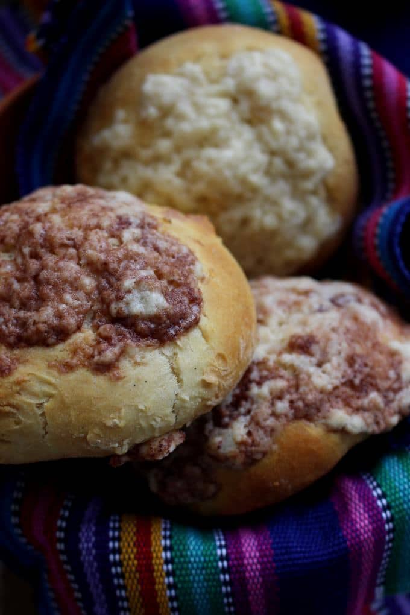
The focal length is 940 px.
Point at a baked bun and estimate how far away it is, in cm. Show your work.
Location: (228, 143)
Endpoints: (111, 79), (351, 209)
Apparent size = √((351 − 111)² + (209 − 79)²) = 273 px
True size ≈ 9.8 cm
Distance from the camera = focal length × true size / apparent size = 940 × 9.8 / 273 = 33.7 cm
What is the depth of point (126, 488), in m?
0.313
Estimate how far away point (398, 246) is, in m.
0.334
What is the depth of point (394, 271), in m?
0.333
